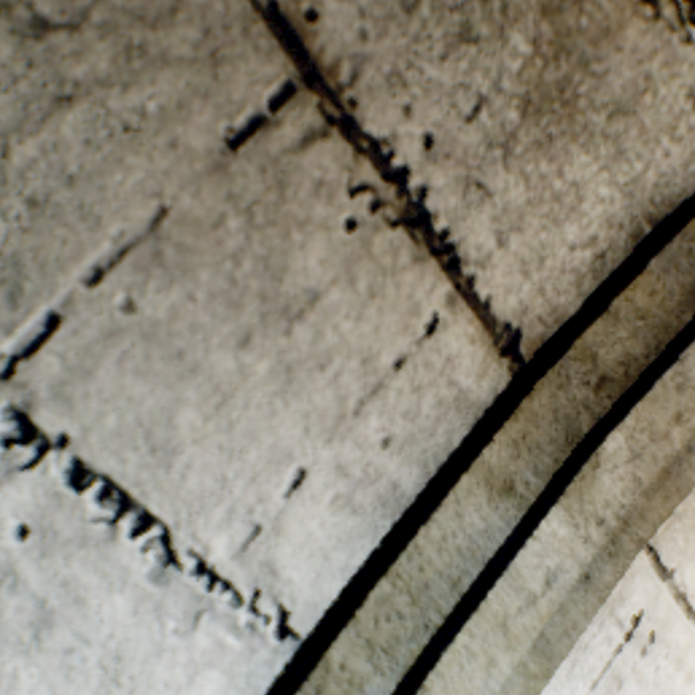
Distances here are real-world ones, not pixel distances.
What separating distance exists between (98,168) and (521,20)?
374 mm

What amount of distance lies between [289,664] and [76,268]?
36 cm

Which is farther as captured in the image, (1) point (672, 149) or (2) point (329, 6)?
(1) point (672, 149)

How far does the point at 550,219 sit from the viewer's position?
2.69ft

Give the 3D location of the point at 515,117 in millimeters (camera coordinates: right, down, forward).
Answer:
(152, -195, 785)

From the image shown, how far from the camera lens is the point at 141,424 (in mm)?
660

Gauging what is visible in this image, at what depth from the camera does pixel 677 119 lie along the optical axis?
844 mm

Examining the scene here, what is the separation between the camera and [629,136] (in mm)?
837

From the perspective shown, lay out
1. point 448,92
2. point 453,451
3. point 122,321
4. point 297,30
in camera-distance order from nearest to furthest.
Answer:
point 122,321, point 297,30, point 448,92, point 453,451

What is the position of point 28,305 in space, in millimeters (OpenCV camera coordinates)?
(-203, -20, 620)

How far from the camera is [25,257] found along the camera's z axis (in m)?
0.62

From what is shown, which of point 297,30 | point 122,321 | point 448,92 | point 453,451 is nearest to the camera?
point 122,321

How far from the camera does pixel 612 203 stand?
2.77 feet

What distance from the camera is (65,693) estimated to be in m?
0.63

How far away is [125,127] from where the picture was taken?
646 millimetres

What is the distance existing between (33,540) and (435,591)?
0.33 meters

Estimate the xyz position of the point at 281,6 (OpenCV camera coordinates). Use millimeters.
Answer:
(-40, -238, 691)

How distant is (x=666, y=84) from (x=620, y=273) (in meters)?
0.18

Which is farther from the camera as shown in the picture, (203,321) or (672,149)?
(672,149)

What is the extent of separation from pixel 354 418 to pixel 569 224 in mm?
283

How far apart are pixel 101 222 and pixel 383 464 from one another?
30cm

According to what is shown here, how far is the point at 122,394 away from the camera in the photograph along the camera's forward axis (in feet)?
2.14

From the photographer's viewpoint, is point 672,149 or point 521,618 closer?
point 521,618
